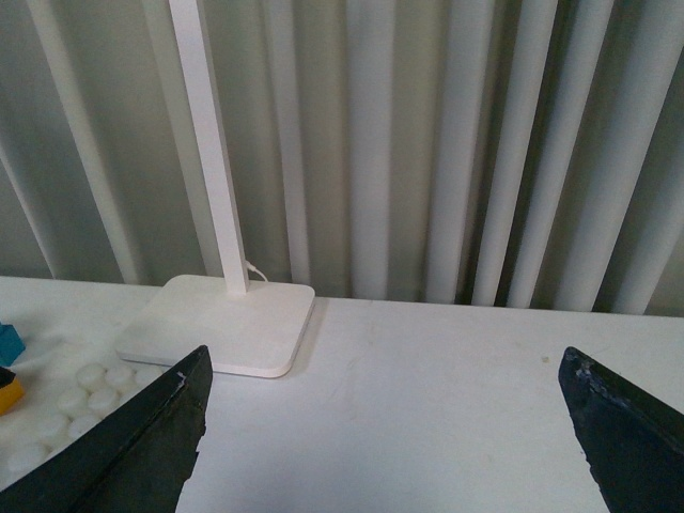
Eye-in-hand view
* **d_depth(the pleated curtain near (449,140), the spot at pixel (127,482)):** 17.5 in
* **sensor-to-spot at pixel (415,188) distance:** 22.7 in
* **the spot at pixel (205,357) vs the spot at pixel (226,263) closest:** the spot at pixel (205,357)
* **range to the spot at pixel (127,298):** 24.1 in
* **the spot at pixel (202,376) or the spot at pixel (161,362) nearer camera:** the spot at pixel (202,376)
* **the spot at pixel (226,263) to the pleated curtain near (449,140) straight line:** 12.7 in
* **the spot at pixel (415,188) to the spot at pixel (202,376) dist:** 20.3 in
